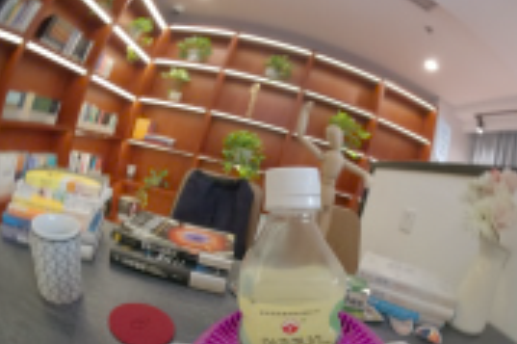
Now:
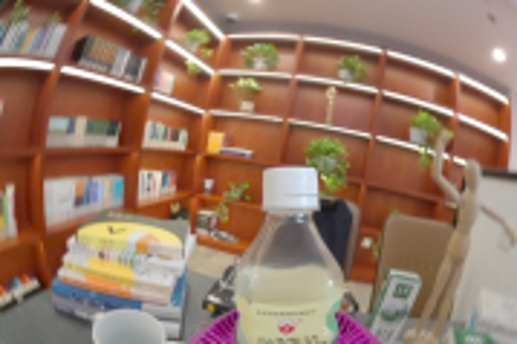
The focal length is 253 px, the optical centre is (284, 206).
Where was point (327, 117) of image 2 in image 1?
[248, 111]
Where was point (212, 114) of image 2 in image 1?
[142, 101]
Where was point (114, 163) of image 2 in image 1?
[50, 141]
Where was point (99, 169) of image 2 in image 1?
[38, 145]
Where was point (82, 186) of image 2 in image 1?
[22, 161]
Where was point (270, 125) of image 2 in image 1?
[193, 116]
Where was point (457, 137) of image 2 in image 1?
[375, 138]
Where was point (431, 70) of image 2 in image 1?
[357, 75]
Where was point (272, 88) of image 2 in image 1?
[201, 80]
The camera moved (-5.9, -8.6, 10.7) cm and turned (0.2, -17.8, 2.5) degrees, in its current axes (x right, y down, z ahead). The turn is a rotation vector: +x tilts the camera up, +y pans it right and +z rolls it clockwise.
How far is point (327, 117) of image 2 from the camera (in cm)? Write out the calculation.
Match in image 1: (248, 111)
Lens distortion: too large to triangulate
Depth by eye ~ 215.0 cm
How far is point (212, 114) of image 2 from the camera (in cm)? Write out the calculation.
Match in image 1: (142, 101)
Lens distortion: too large to triangulate
Depth by eye ~ 236.4 cm
